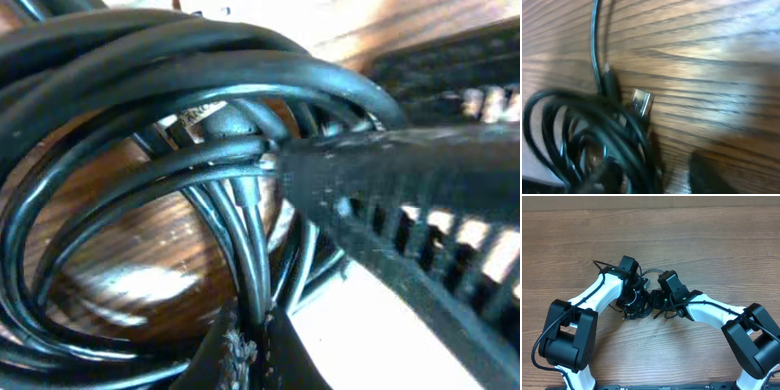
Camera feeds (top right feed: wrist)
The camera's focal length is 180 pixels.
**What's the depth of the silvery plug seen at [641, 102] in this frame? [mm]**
113

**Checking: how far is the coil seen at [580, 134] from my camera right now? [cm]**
13.7

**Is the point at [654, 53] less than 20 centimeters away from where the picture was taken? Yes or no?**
yes

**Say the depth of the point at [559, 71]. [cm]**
16.2

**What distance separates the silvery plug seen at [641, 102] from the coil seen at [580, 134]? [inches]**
2.4

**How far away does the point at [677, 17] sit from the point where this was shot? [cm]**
9.6

